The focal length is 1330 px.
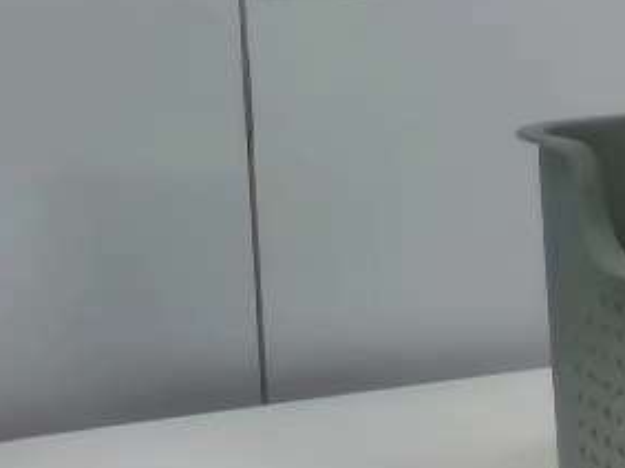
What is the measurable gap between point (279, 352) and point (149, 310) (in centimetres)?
9.1

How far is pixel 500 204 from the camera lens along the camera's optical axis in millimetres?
893

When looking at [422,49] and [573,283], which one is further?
[422,49]

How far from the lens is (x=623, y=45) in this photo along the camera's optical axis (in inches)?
35.29

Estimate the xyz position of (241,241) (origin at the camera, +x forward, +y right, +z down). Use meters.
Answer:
(0.845, -0.044, 0.005)

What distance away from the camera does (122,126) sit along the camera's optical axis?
2.649 feet

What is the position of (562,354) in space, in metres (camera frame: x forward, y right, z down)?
(0.515, 0.091, 0.044)

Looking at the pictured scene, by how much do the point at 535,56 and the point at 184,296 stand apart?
0.901 feet

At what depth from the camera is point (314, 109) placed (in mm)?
843

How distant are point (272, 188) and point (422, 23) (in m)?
0.142

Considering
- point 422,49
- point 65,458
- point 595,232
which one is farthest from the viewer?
point 422,49

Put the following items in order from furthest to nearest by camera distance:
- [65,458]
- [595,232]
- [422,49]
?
[422,49]
[65,458]
[595,232]

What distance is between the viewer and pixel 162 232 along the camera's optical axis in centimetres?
82.7

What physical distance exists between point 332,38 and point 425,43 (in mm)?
62

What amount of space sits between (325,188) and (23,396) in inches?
9.02

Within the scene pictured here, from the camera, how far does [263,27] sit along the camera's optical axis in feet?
2.699

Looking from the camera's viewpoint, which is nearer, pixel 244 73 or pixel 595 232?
pixel 595 232

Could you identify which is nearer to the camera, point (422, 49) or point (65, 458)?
point (65, 458)

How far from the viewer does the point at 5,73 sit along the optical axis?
2.555 feet

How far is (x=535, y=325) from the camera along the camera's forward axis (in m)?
0.912

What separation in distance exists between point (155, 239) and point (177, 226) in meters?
0.016

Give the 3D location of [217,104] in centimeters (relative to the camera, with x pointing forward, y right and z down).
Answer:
(82.3, -5.8, -8.0)

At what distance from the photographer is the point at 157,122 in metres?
0.814
